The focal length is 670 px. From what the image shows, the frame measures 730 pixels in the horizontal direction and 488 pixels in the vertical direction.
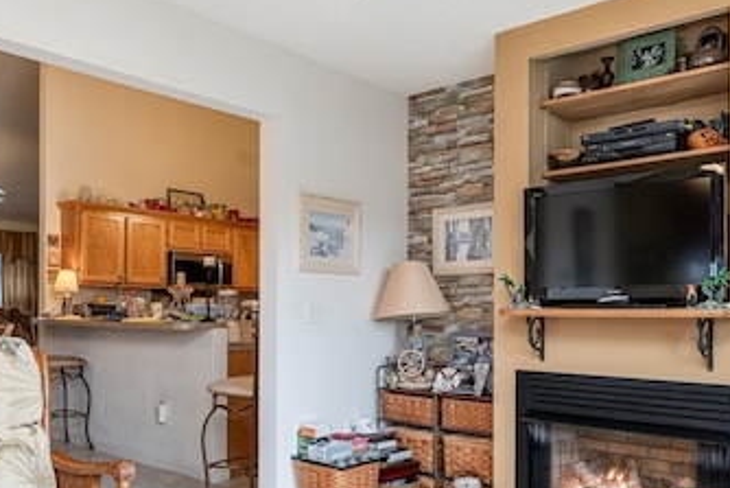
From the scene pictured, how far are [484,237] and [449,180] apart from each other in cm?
45

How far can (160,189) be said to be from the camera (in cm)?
671

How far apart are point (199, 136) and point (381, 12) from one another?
14.5 ft

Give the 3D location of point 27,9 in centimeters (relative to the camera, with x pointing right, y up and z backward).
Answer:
(-127, 87, -261)

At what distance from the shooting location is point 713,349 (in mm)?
2690

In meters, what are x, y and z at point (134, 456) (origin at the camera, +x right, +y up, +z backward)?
(-1.81, -1.67, -5.10)

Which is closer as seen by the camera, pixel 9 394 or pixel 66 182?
pixel 9 394

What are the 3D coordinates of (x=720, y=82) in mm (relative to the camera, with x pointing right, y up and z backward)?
(1494, 667, -2955)

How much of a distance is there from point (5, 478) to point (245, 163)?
18.1ft

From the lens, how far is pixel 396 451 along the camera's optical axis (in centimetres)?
360

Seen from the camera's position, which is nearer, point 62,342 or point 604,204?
point 604,204

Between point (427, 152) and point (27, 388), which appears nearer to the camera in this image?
point (27, 388)

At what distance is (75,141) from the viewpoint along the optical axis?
6.04 m

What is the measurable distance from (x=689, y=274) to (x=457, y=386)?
1.35 meters

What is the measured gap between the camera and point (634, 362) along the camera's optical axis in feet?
9.52

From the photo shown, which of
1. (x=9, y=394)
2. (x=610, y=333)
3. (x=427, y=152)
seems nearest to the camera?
(x=9, y=394)

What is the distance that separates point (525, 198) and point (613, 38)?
77 cm

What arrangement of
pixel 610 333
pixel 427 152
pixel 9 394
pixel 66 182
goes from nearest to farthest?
pixel 9 394
pixel 610 333
pixel 427 152
pixel 66 182

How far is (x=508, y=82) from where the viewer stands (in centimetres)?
338

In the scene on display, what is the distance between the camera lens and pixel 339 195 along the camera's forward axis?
3830mm

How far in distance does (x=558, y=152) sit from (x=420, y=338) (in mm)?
1387

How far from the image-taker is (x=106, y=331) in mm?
5477

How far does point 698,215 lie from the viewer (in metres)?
2.68
